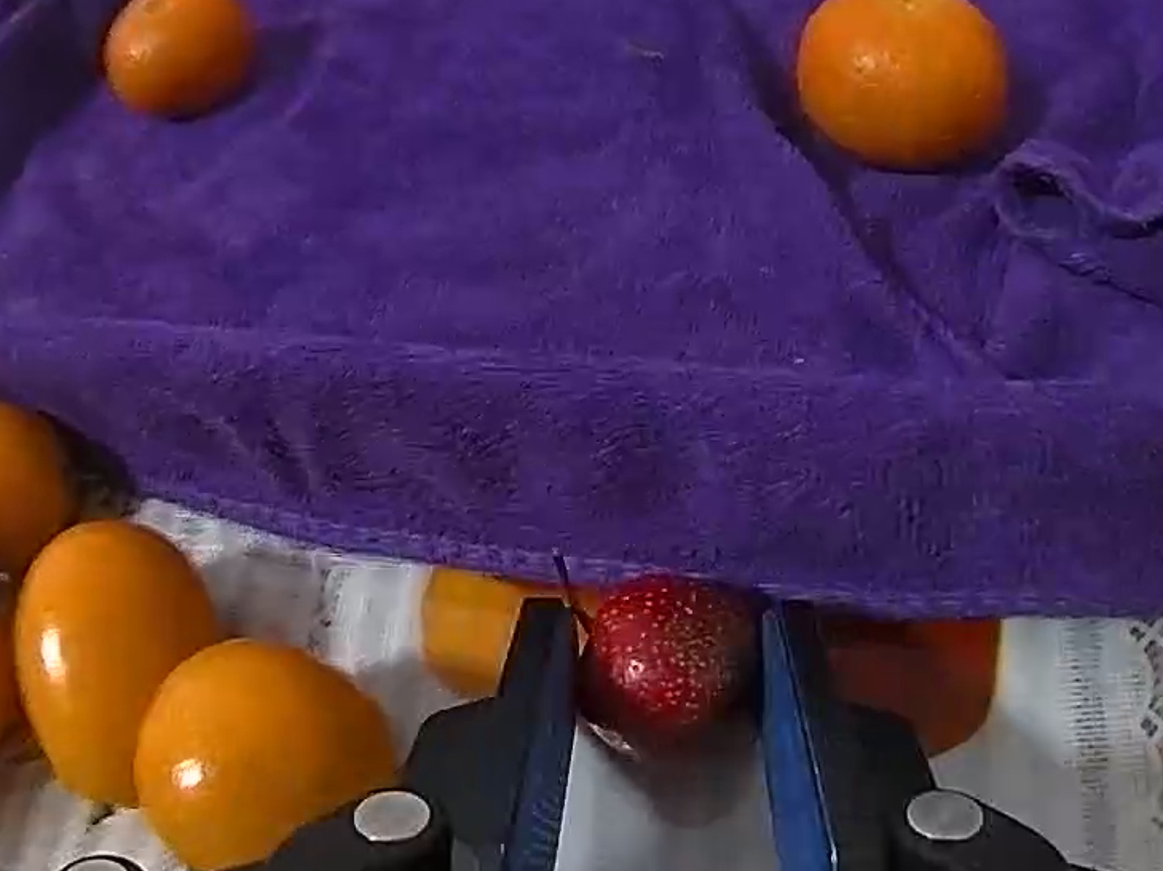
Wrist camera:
1. In terms of actual physical length, which is longer, the small orange @ (900, 59) or the red fruit @ (669, 650)?
The small orange
2. To reach the red fruit @ (669, 650), which way would the small orange @ (900, 59) need to slide across the image, right or left?
Left
3. Tell me whether the small orange @ (900, 59) needs to go down or up in the image to reach the red fruit @ (669, 650).
Down
4. Depth from the camera, the small orange @ (900, 59) as reference: is the red fruit @ (669, 650) closer or farther?
Closer
